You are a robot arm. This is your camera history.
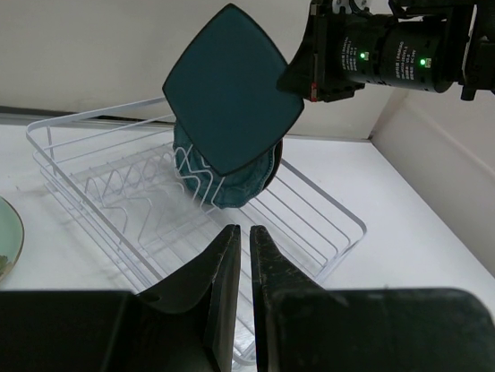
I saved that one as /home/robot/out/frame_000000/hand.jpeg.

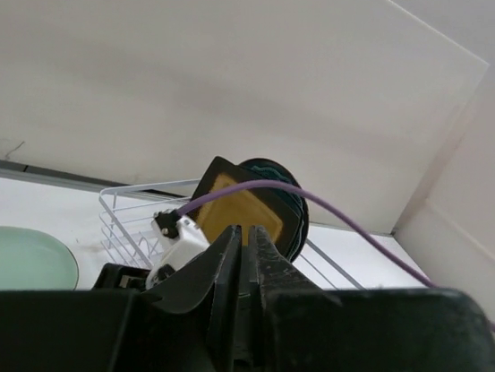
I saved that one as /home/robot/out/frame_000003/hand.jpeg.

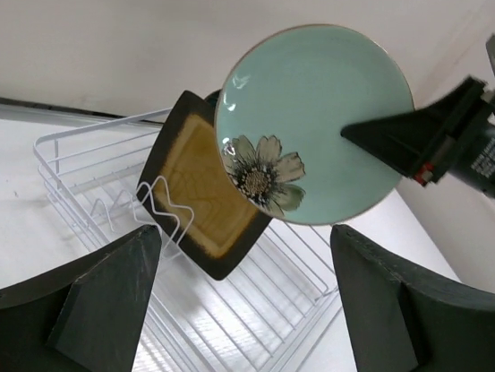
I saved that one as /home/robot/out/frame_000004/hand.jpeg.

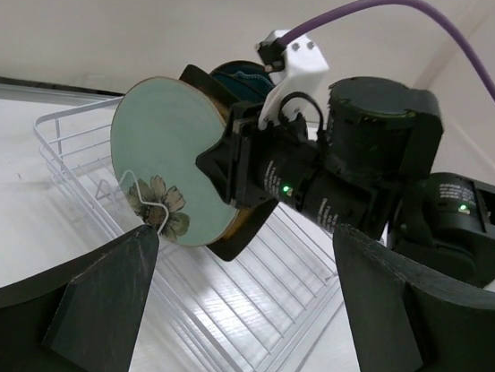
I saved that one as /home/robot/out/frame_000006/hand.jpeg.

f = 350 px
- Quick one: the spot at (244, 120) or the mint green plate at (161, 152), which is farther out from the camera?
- the mint green plate at (161, 152)
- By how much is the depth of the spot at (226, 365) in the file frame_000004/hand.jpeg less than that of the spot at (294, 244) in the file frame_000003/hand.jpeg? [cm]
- 12.0 cm
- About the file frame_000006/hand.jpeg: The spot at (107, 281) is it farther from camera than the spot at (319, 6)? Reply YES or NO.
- NO
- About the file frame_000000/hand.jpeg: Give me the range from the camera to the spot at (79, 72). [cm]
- around 62.1 cm
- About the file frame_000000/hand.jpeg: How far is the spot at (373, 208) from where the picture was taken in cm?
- around 78.0 cm
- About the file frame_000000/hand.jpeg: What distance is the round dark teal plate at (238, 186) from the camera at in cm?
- around 54.3 cm
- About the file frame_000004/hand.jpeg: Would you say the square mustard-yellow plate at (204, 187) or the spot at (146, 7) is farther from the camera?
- the spot at (146, 7)
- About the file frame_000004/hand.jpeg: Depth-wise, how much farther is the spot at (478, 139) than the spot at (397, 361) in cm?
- around 21.1 cm
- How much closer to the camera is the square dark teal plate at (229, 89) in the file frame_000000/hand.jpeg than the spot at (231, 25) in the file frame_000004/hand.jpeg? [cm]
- 15.0 cm
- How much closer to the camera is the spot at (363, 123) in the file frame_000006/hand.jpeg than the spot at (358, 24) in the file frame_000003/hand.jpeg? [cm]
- 51.9 cm
